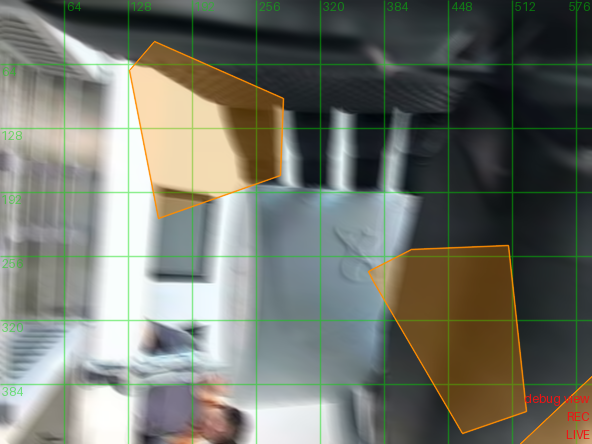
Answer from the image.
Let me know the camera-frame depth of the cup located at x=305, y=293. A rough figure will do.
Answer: roughly 11 cm
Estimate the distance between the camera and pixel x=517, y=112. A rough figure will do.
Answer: roughly 4 cm
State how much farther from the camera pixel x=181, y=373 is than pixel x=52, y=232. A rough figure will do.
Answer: roughly 10 cm
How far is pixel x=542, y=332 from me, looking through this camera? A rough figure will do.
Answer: roughly 5 cm
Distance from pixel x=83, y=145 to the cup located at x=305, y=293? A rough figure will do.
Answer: roughly 60 cm
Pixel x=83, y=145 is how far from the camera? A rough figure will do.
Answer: roughly 60 cm
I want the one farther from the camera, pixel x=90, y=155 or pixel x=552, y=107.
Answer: pixel x=90, y=155
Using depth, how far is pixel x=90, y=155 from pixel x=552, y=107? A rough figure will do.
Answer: roughly 66 cm
